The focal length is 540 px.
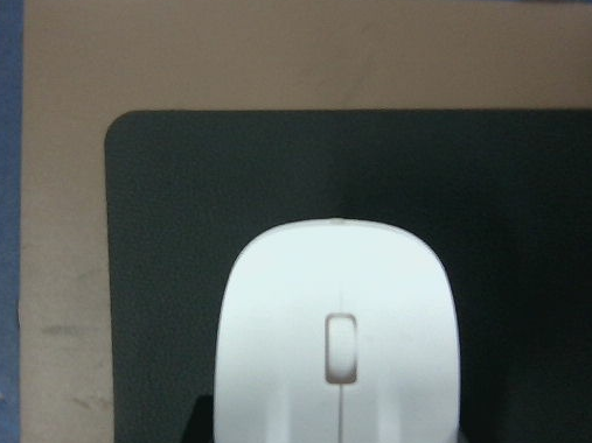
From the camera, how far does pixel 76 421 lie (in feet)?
0.605

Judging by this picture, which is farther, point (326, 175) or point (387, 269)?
point (326, 175)

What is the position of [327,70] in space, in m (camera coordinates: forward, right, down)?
(0.172, 0.010, -0.048)

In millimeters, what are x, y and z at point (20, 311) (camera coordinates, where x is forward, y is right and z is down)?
(182, -93, 31)

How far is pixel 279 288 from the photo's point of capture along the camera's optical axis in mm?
127

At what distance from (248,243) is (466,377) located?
0.273ft

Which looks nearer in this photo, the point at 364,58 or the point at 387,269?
the point at 387,269

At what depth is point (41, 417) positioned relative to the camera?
0.607ft

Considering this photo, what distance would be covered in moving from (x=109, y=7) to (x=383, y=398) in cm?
14.4

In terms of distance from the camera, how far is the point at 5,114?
0.583 ft

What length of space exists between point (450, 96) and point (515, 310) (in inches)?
2.81

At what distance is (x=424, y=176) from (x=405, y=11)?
0.170ft

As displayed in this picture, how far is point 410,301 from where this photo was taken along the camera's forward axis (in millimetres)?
129

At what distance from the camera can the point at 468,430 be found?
0.129m

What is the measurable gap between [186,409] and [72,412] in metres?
0.040

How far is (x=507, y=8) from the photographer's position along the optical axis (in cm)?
16.9

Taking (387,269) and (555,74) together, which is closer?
(387,269)

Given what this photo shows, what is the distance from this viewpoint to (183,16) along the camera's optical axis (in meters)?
0.173

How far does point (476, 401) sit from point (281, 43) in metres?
0.131

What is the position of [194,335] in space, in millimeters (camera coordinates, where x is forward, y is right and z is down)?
(179, -34, 38)

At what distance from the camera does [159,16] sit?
17.3 cm
